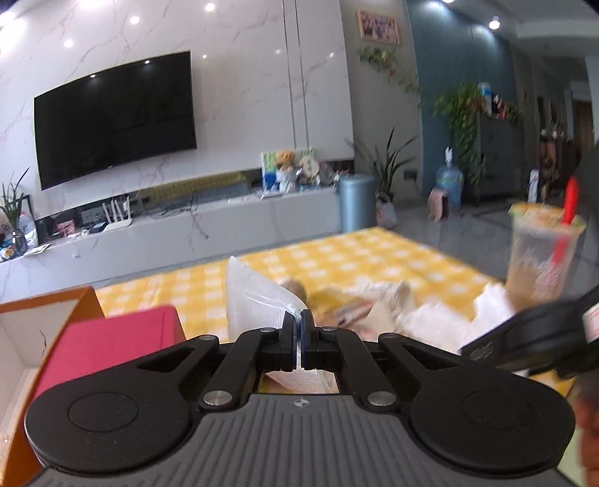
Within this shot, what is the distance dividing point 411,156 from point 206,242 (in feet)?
5.71

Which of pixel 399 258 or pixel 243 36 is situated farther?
pixel 243 36

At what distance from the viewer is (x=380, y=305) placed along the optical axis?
0.34 meters

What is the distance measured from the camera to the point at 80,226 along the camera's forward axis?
140.2 centimetres

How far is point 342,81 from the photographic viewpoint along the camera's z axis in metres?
1.72

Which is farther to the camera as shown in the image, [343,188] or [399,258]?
[343,188]

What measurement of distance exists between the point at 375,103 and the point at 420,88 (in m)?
0.51

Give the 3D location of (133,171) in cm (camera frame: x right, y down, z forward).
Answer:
(-102.5, -48.4, 144.6)

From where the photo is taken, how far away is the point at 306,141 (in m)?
1.78

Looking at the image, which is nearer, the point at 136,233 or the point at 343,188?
the point at 136,233

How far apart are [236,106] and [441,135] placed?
1.75 meters

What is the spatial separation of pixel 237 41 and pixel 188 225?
3.983 ft

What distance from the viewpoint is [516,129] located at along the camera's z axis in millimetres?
2140

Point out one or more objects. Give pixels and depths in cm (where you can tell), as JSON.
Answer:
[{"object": "pink lid", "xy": [109, 345], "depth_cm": 15.1}, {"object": "clear plastic tissue pack", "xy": [255, 300]}, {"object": "orange box", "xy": [23, 330]}]

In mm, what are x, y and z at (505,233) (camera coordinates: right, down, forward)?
(1418, -118, 1561)

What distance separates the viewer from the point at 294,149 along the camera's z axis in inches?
69.99

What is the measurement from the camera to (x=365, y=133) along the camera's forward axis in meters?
1.92

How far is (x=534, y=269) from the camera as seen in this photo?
18.3 centimetres
